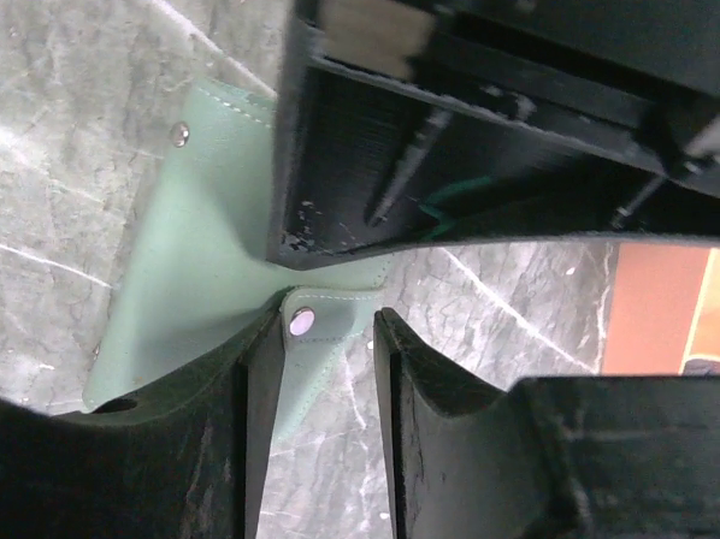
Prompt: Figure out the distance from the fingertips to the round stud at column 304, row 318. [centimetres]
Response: About 1.1 cm

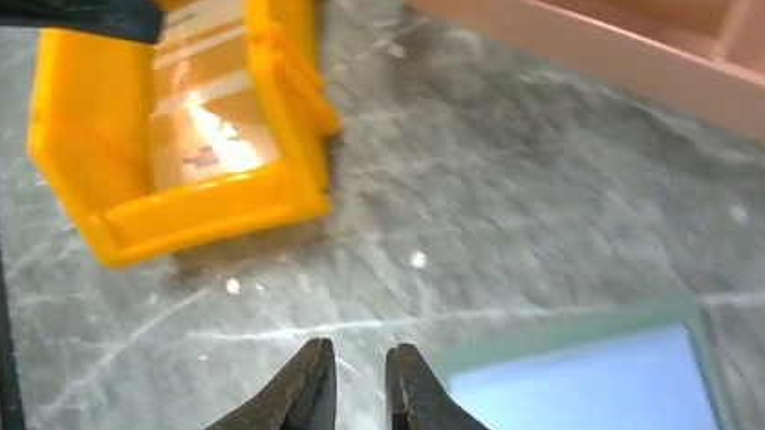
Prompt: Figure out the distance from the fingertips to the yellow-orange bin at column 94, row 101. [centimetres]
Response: About 24.9 cm

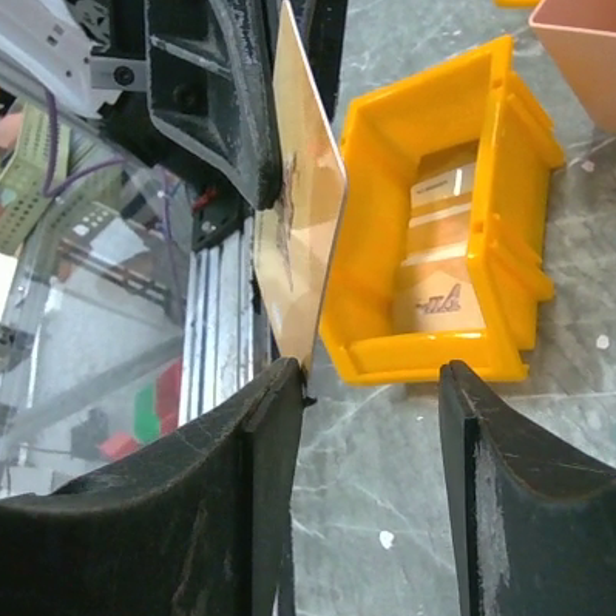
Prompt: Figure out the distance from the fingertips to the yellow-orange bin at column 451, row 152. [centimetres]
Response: About 28.5 cm

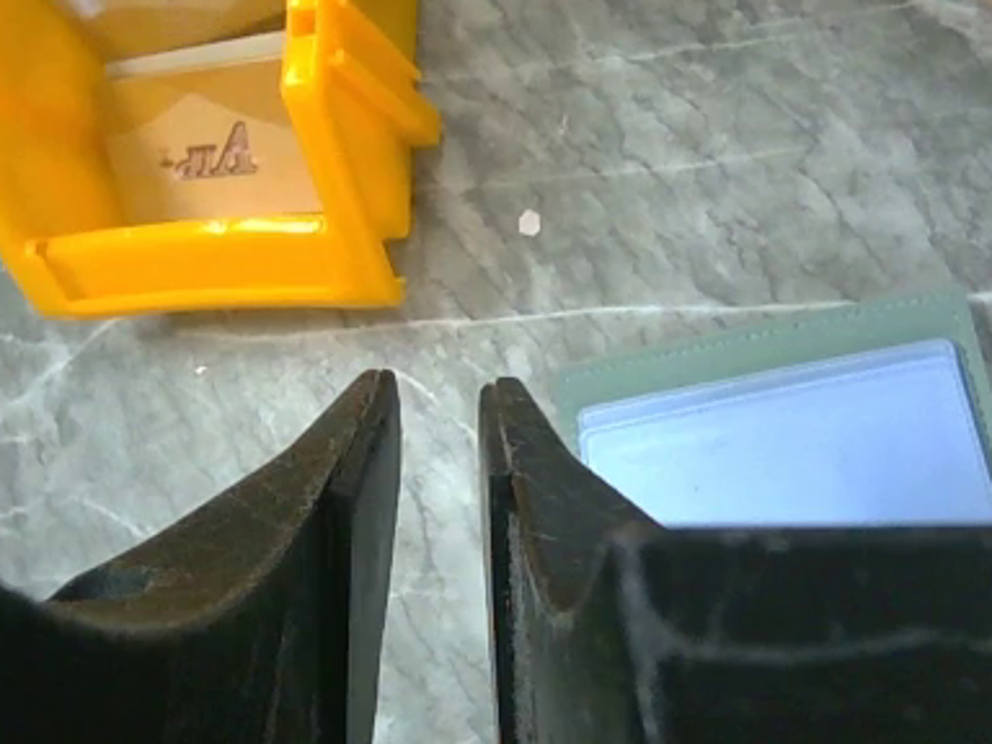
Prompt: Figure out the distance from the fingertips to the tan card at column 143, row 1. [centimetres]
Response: About 20.2 cm

